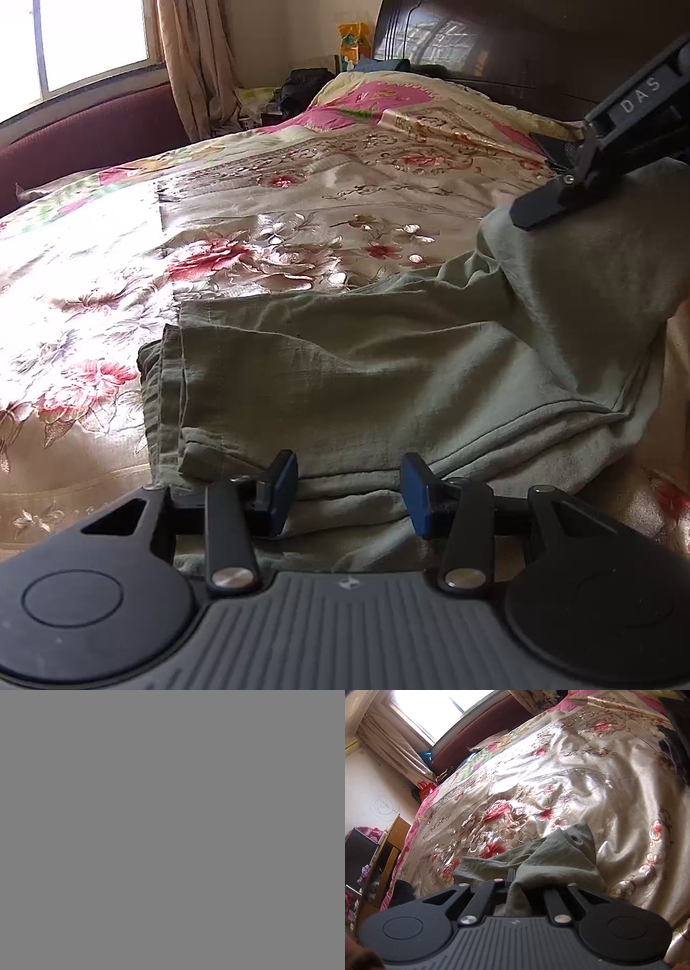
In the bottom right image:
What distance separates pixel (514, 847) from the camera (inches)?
12.9 inches
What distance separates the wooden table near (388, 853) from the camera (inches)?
49.3 inches
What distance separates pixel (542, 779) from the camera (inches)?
16.3 inches
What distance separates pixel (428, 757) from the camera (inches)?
77.2 inches
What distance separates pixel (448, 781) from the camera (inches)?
46.6 inches
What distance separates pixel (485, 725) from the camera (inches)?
66.8 inches
